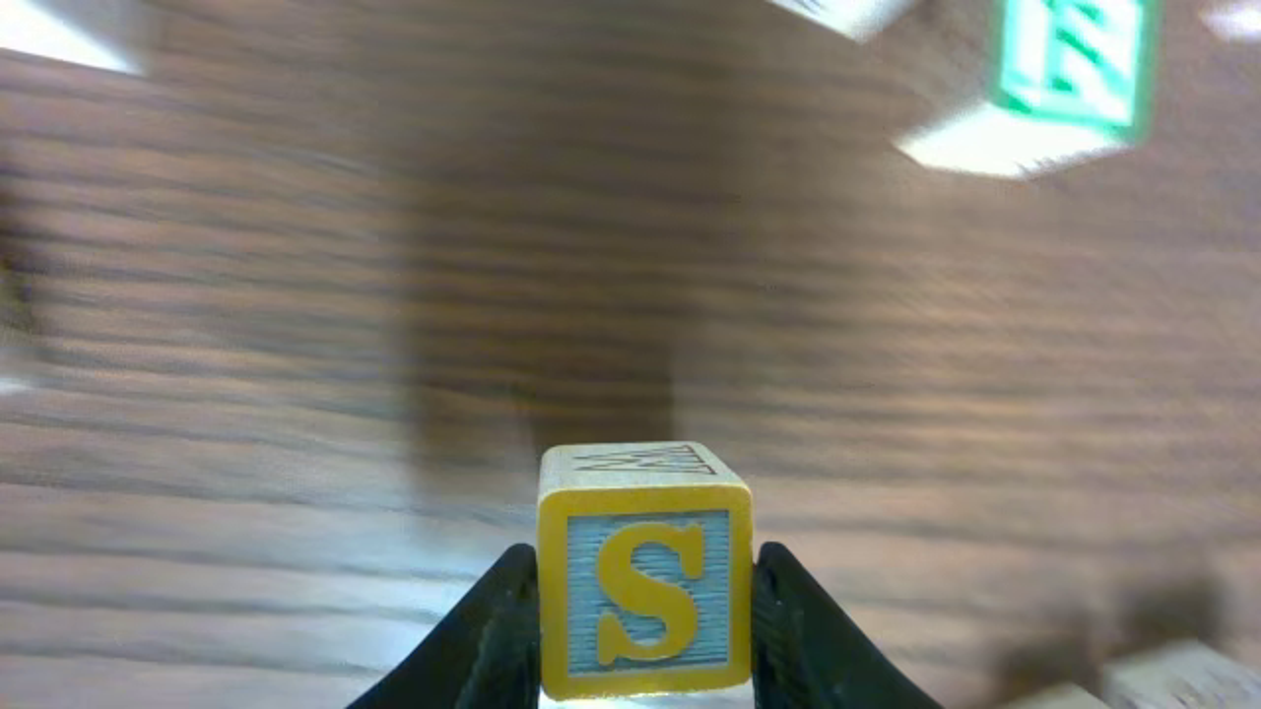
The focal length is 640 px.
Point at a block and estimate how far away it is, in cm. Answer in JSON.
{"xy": [645, 509], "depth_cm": 8.5}
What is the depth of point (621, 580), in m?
0.084
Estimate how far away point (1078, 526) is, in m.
0.156
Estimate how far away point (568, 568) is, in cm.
8.3
